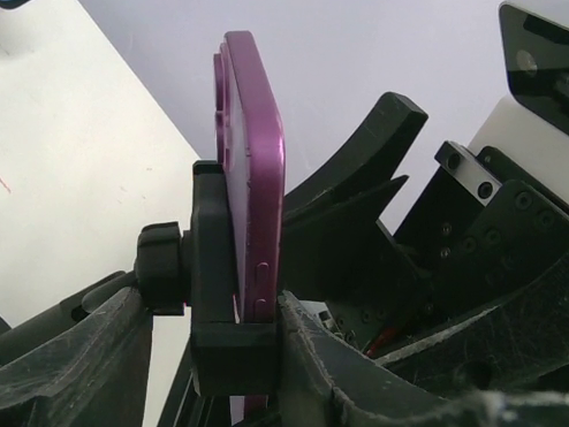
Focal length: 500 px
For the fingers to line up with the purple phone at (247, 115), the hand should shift 9 mm to the right.
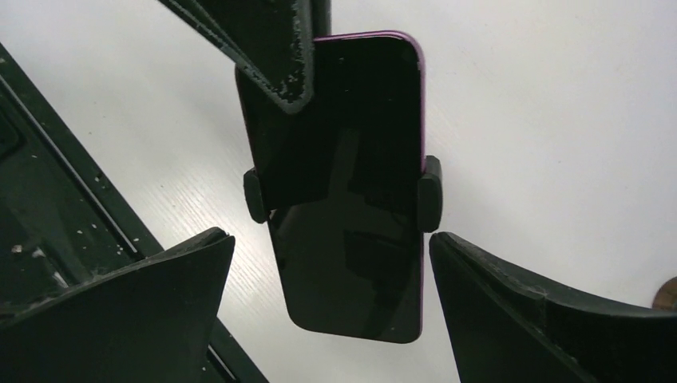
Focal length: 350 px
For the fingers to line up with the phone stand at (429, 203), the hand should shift 38 mm to the right.
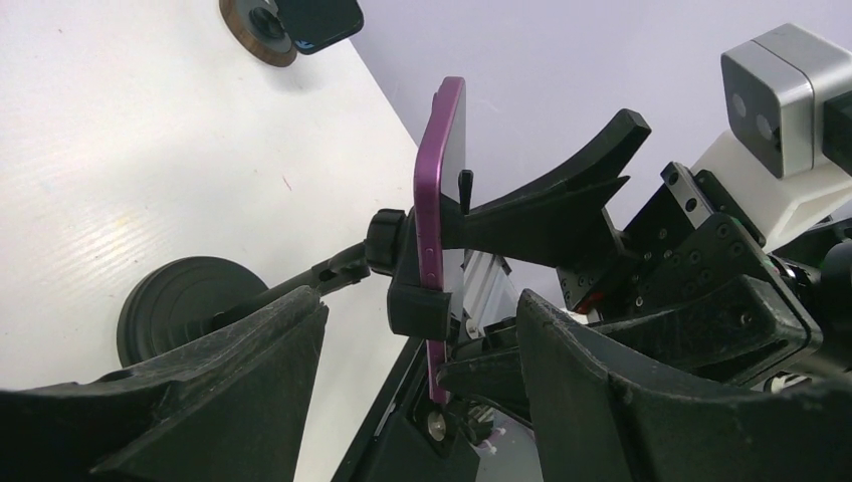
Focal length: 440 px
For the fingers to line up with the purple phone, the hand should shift 7 mm to the right.
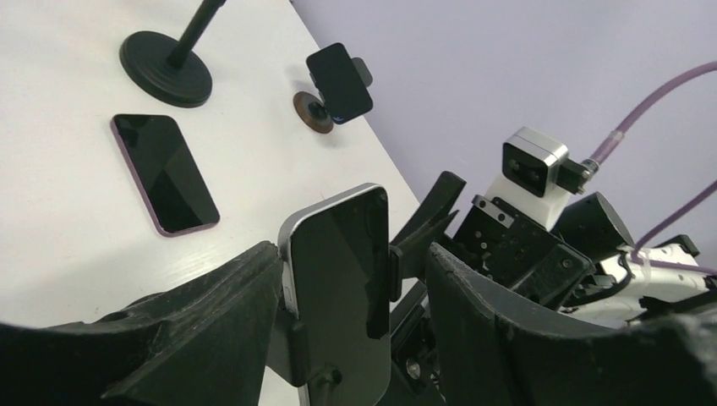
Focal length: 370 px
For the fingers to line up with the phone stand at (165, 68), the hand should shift 251 mm to the left.
